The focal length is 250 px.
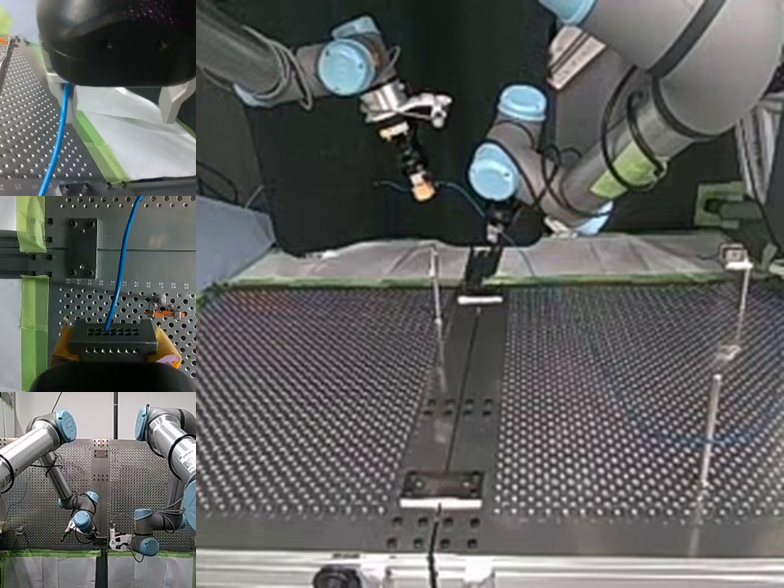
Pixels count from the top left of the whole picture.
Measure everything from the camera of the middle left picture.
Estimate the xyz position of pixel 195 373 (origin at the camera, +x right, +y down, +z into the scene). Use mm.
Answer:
(160, 130, 394)

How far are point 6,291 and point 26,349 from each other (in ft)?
0.371

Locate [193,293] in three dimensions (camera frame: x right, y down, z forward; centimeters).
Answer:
(15.3, -0.1, 38.7)

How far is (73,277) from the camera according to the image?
1.385 feet

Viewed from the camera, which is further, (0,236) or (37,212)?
(0,236)

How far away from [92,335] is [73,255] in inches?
12.55

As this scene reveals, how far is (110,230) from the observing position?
16.11 inches

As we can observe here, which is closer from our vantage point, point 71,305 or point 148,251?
point 148,251

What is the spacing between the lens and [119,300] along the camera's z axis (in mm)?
413

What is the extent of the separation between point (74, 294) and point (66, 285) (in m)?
0.021

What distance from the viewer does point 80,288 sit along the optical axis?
16.79 inches

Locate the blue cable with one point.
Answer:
(121,269)

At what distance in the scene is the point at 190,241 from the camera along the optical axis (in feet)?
1.257

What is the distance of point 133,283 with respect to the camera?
0.407 meters

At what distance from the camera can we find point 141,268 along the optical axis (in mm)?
402

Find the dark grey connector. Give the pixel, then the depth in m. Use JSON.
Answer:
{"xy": [113, 338], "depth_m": 0.114}

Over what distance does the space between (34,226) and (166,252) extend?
226mm

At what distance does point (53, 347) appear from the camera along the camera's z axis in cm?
44.5

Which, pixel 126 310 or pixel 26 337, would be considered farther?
pixel 26 337
